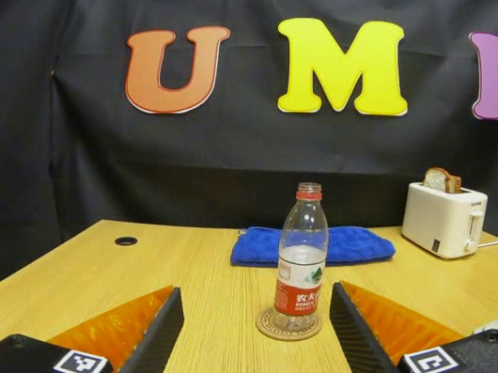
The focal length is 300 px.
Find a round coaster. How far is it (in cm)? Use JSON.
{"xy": [265, 324], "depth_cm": 35.3}
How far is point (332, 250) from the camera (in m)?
0.58
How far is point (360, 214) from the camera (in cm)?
75.8
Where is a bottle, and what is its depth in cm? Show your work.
Position in the image: (306, 233)
Endpoints: (278, 254), (325, 258)
Size in pixels = sqrt((325 - 278)^2 + (258 - 254)^2) = 47 px
Actual size: about 5.6 cm
Distance from the camera = focal length * actual size / size in pixels = 300 * 5.6 / 47 = 35.7 cm
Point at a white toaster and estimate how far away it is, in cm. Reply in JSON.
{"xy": [444, 216], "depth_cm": 53.8}
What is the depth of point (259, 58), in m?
0.74
